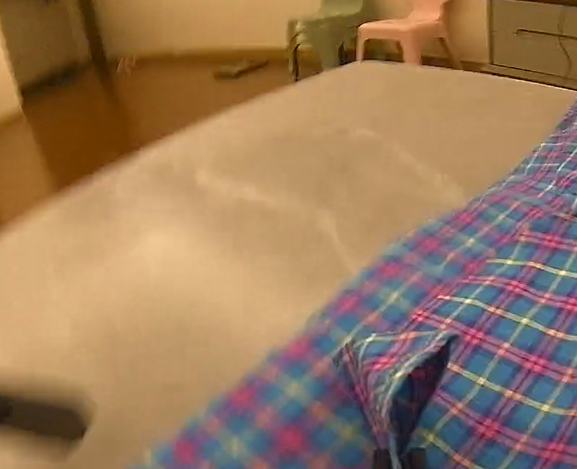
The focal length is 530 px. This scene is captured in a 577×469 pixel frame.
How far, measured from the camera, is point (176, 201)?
374mm

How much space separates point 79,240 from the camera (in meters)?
0.36

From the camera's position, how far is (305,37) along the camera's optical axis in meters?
2.38

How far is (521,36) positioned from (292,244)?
1546 millimetres

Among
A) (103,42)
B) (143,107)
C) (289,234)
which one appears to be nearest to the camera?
(289,234)

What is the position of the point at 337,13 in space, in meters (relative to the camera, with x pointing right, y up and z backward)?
(0.187, 1.047, -2.390)

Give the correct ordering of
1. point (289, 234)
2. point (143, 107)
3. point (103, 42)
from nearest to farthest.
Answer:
1. point (289, 234)
2. point (143, 107)
3. point (103, 42)

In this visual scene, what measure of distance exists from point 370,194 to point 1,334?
236mm

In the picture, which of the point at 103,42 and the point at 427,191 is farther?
the point at 103,42

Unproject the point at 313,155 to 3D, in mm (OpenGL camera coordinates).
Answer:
(17, 58, -394)

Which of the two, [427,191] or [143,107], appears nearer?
[427,191]

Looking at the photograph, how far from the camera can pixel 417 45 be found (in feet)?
6.38

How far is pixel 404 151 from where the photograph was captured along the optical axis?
0.37 m

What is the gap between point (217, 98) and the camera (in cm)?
266.4

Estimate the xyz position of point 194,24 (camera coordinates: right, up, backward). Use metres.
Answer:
(-0.676, 1.441, -3.463)

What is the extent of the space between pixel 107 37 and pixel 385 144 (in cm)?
482.5

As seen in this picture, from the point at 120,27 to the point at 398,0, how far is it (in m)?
2.92

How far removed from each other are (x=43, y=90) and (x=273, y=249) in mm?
5278

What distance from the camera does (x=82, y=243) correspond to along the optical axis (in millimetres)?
357

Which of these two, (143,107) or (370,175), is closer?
(370,175)

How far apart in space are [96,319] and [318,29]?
7.479ft

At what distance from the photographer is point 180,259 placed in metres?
0.30

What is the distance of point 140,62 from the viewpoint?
13.858ft
